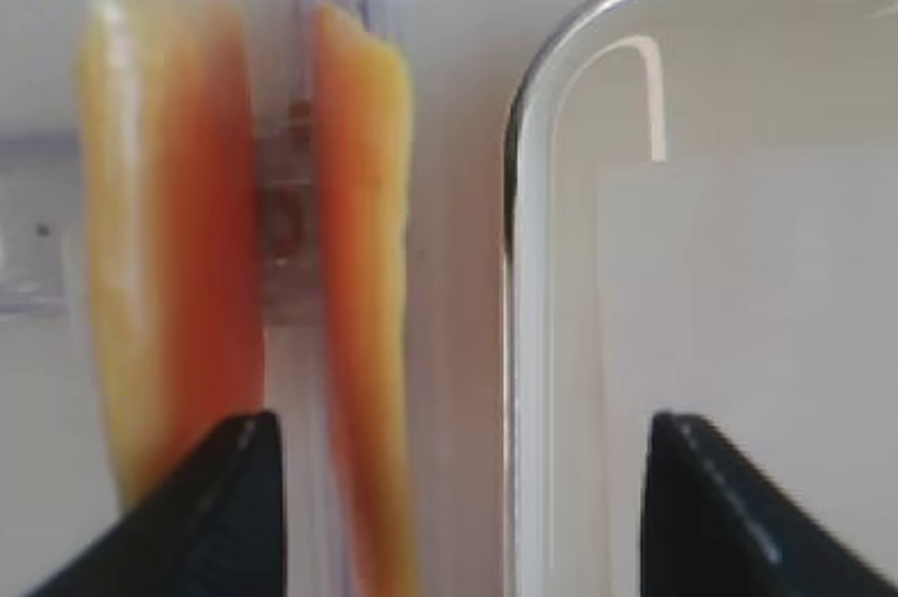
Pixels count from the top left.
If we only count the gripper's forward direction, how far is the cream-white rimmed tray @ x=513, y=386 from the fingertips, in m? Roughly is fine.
around 0.09 metres
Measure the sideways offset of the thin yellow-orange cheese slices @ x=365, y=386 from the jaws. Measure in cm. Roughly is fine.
left 1 centimetre
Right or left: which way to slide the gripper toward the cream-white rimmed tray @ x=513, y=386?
right
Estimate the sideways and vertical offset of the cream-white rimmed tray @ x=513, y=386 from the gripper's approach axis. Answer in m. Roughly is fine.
right 0.01 metres, down 0.04 metres
